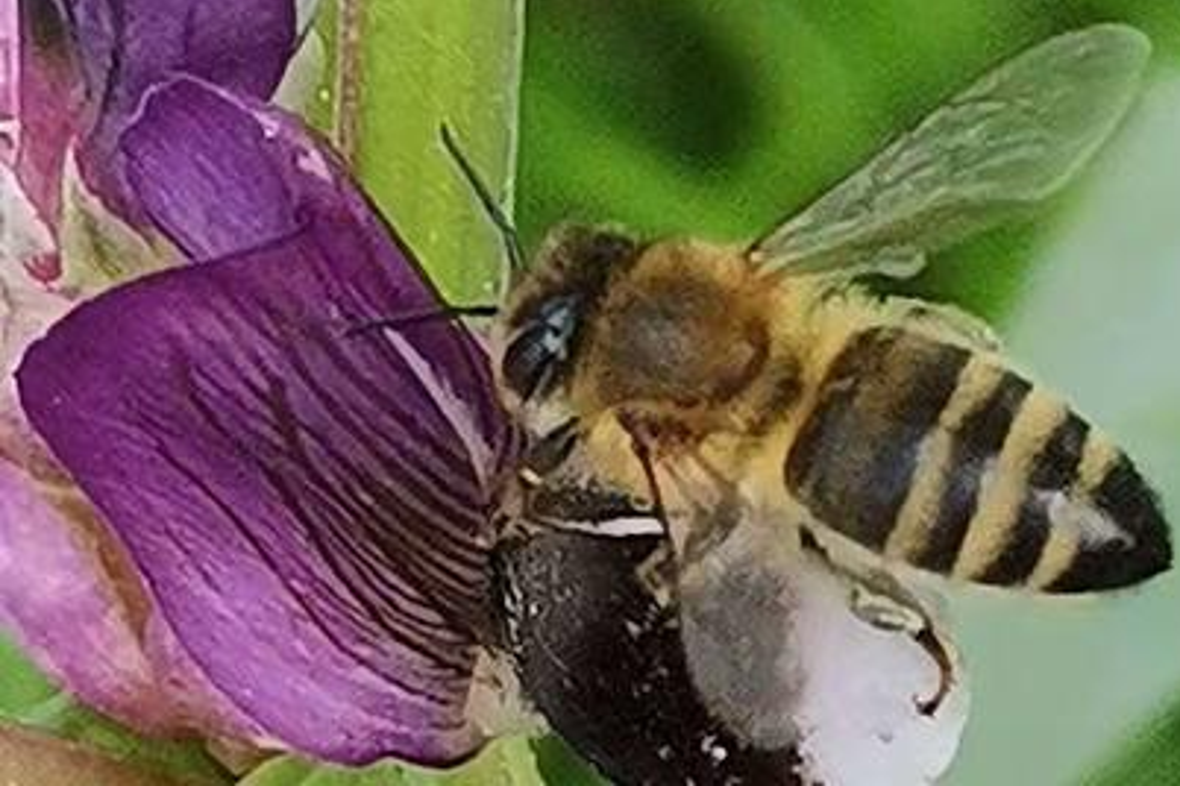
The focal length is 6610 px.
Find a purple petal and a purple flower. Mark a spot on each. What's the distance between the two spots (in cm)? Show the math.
Purple petal: pixel (286, 488), depth: about 12.1 cm
Purple flower: pixel (391, 502), depth: about 12.3 cm
Gap in the image plane: about 0.2 cm
Depth gap = 12.3 - 12.1 = 0.2 cm
Straight-line distance = sqrt(gap in the image plane^2 + depth gap^2) = sqrt(0.2^2 + 0.2^2) = 0.3 cm
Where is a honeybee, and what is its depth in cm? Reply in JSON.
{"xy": [840, 388], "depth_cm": 12.8}
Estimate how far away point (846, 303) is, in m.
0.13
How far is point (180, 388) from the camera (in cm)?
11.8
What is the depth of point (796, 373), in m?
0.13
